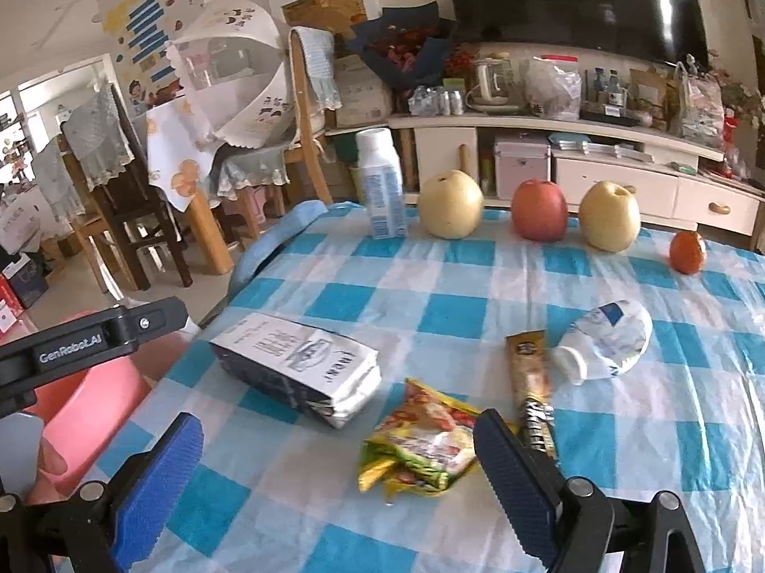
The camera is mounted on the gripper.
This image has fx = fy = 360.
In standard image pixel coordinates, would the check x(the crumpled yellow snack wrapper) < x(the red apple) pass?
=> yes
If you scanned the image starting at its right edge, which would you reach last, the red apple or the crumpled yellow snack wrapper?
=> the crumpled yellow snack wrapper
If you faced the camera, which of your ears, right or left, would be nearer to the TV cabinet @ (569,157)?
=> left
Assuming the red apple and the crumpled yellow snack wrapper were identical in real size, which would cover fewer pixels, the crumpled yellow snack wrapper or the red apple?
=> the red apple
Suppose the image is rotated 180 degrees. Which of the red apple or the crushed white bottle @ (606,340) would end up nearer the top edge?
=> the crushed white bottle
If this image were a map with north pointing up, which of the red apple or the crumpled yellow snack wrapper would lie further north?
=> the red apple
